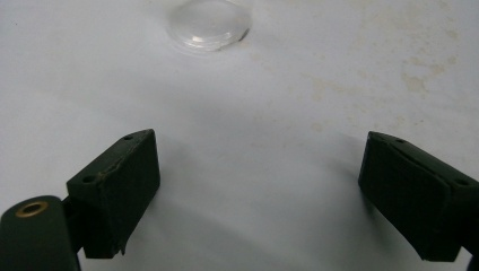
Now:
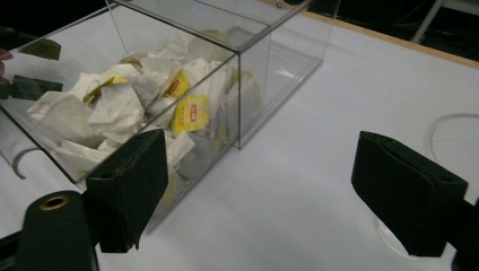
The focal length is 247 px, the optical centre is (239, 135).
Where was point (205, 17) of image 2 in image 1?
out of view
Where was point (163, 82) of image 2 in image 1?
out of view
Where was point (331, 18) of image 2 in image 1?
out of view
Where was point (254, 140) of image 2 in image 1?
out of view
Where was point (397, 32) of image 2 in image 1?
out of view
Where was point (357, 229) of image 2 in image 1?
[143, 37]
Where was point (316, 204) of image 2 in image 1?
[88, 23]
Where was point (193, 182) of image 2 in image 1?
out of view
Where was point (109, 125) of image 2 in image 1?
out of view
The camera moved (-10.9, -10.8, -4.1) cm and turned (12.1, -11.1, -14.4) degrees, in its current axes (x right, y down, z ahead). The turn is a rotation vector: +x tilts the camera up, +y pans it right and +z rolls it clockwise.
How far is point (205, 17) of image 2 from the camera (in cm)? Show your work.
Match in image 1: out of view, so can't triangulate
Estimated depth ≈ 21.2 cm
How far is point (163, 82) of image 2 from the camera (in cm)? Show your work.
Match in image 1: out of view, so can't triangulate
Estimated depth ≈ 19.4 cm
